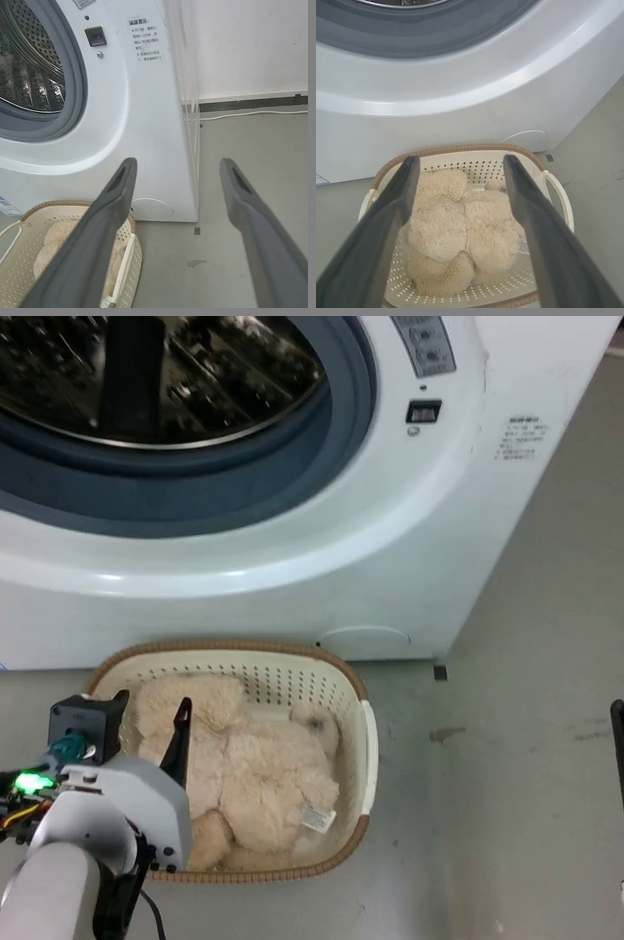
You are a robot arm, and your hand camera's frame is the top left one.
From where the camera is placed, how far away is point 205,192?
0.631m

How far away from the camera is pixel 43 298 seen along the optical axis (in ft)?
0.176

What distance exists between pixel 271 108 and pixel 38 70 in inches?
32.45

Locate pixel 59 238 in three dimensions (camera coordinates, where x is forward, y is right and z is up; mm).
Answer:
(502, -219, -195)

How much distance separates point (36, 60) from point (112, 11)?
1.466 ft

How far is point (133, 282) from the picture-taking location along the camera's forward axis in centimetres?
43.3

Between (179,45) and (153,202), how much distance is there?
338 millimetres

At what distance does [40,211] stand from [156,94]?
433mm

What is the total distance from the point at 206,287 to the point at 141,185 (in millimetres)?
271

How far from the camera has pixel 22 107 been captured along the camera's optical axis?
503mm

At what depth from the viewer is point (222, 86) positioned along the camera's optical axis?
0.820 metres

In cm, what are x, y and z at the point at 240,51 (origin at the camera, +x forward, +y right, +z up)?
(71.3, 30.6, 36.8)

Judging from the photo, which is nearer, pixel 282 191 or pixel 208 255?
pixel 208 255

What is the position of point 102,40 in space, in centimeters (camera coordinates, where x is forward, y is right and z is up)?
(27.0, -6.5, 14.6)

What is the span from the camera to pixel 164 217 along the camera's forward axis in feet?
1.780

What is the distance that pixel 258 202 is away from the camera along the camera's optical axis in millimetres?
79

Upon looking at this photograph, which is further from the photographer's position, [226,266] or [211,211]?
[211,211]

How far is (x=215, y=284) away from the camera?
457 mm

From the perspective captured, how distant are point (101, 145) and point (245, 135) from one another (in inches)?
22.29

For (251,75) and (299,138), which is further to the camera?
(251,75)

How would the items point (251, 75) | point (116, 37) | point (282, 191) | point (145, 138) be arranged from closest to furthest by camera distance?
point (116, 37) < point (145, 138) < point (282, 191) < point (251, 75)

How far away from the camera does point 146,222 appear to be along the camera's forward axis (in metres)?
0.599

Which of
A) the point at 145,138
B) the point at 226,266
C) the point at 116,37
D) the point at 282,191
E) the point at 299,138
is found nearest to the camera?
the point at 116,37
